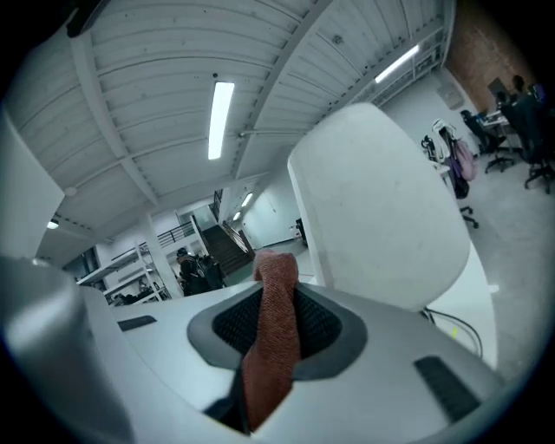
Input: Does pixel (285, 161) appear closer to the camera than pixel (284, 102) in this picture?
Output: No.
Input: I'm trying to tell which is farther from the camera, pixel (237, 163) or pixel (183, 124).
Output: pixel (237, 163)
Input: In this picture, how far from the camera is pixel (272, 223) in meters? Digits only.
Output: 5.02
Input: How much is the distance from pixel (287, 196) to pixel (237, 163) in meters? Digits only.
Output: 1.69
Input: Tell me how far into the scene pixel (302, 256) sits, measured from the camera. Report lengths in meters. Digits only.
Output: 3.36
